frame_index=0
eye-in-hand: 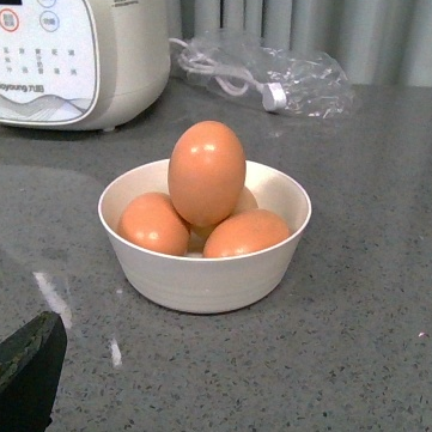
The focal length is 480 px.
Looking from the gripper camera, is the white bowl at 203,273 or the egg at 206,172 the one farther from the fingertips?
egg
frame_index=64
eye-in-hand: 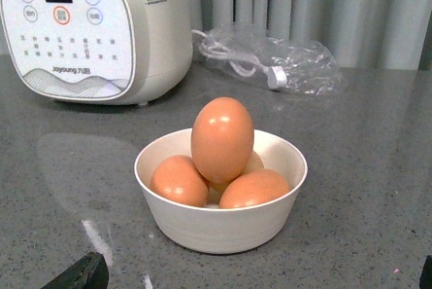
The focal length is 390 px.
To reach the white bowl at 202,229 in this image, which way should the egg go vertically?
down
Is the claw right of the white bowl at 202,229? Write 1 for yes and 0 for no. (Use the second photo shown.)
1
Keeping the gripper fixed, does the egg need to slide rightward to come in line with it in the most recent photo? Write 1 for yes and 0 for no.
1
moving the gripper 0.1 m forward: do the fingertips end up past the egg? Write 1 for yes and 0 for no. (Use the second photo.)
0
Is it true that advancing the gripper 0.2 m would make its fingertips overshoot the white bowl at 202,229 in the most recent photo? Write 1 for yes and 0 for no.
1
